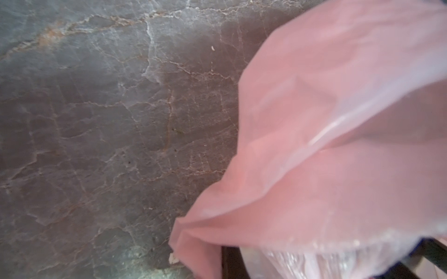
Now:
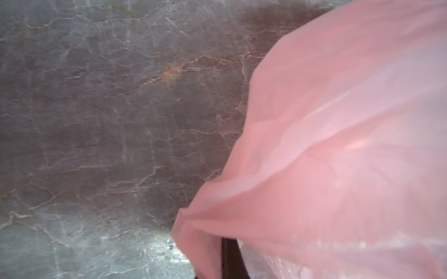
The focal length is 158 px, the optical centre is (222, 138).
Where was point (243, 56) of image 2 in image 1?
[147, 15]
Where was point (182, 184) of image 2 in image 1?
[76, 171]
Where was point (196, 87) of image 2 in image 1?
[88, 52]
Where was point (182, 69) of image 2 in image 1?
[68, 30]
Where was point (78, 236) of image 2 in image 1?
out of view
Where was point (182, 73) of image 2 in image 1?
[68, 35]
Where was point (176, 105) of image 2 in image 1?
[62, 75]
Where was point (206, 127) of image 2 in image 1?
[104, 99]
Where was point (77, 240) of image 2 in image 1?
out of view
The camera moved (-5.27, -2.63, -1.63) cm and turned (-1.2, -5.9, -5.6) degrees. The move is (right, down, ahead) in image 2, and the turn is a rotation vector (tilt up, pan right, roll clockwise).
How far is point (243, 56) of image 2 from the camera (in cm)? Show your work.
Match in image 1: (147, 15)
Lens distortion: small, but non-square pixels can throw off triangulation
Depth by eye ≈ 13.5 cm
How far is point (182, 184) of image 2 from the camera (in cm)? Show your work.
Match in image 1: (76, 171)
Lens distortion: small
With the camera's turn undone = (76, 171) rotated by (1.2, 5.9, 5.6) degrees = (102, 153)
Disparity in x = 102 - 182 = -80 px
Pixels from centre = 102 - 222 = -120 px
Depth = (focal length × move right - pixels from centre × move ahead) / disparity = (158 × (-5.27) - (-120) × (-1.63)) / (-80) = (-832.66 - 195.6) / (-80) = -1028.26 / (-80) = 12.9 cm
